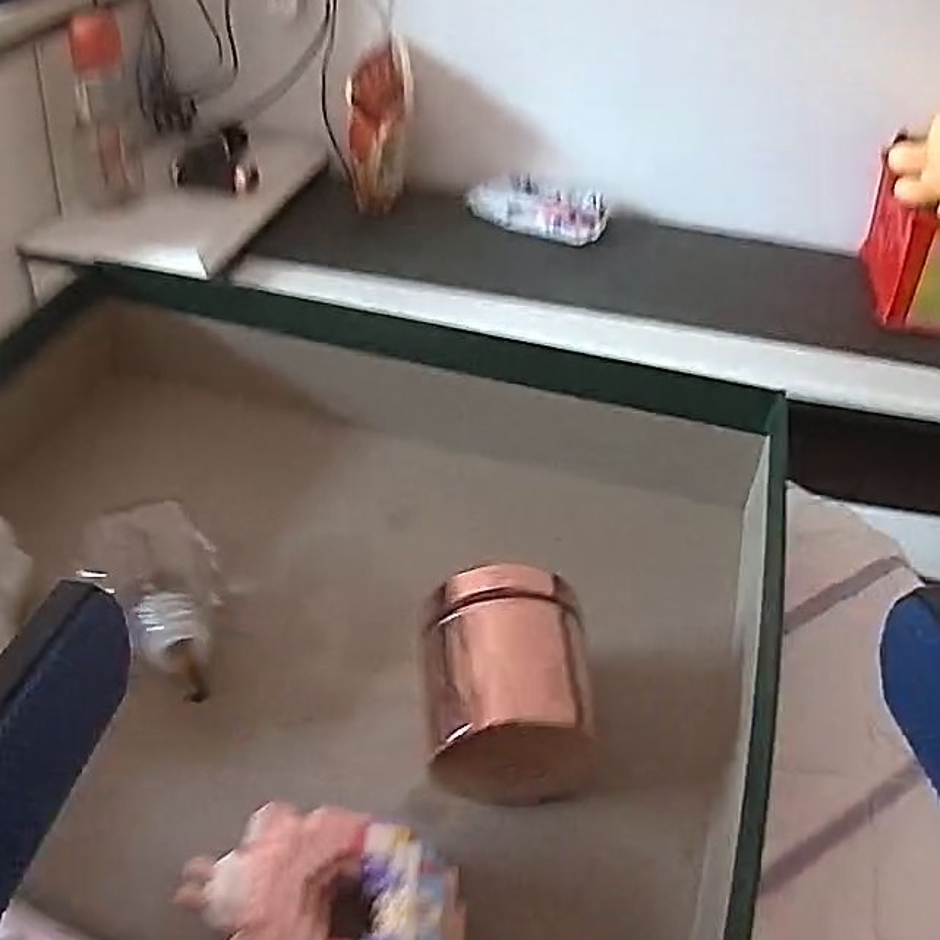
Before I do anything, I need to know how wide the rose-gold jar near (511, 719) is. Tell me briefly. That'd be about 4.1 centimeters.
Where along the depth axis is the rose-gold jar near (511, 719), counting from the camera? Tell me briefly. Roughly 20.0 centimeters from the viewpoint.
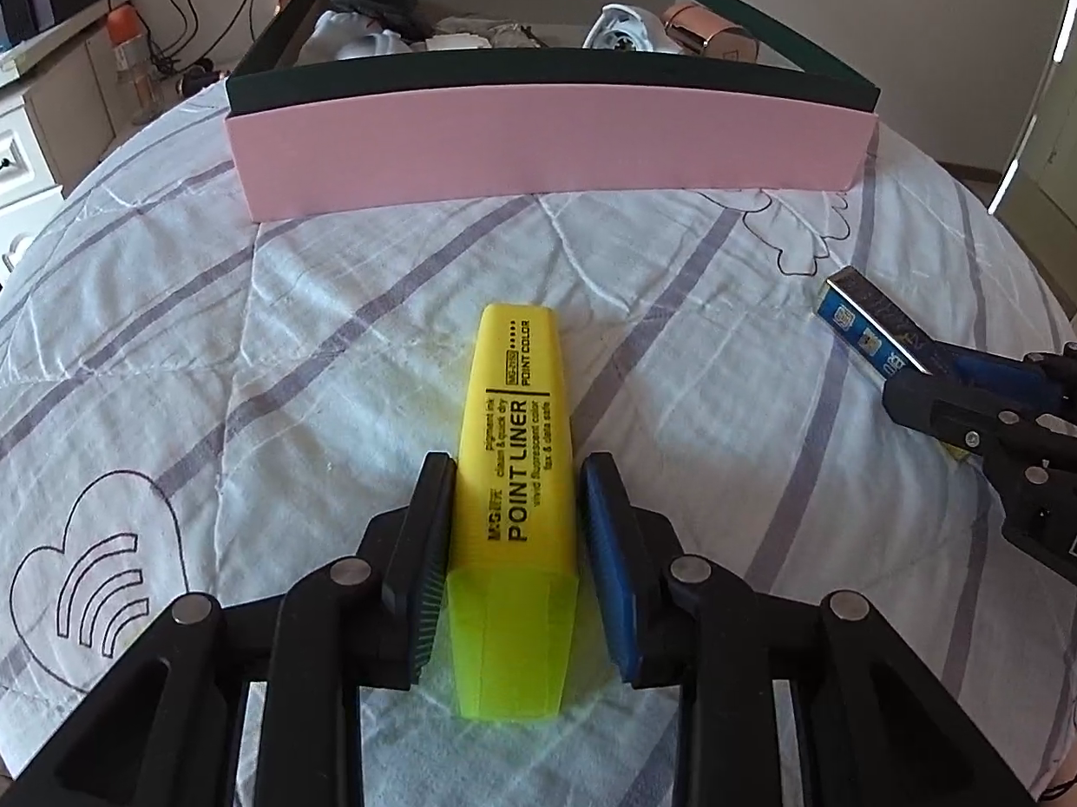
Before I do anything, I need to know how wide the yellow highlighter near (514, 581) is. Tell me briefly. That'd be about 2.3 centimeters.
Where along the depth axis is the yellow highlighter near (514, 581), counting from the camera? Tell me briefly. Roughly 8.7 centimeters from the viewpoint.
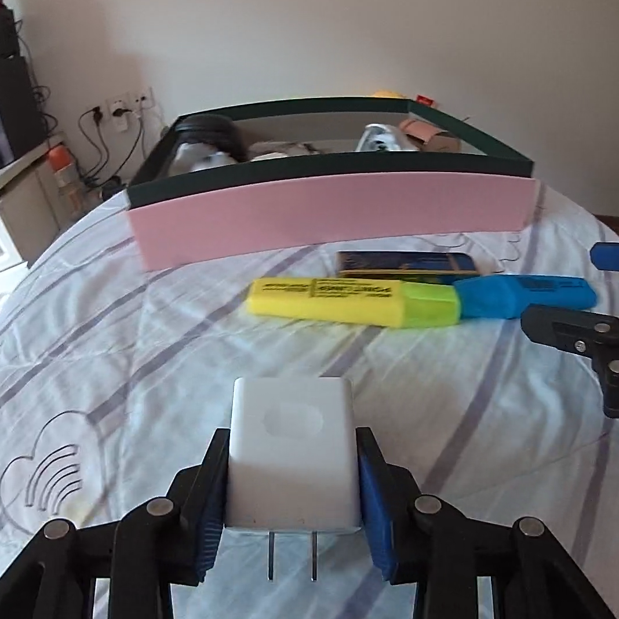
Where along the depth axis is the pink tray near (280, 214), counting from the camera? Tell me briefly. Roughly 20.4 centimeters from the viewpoint.
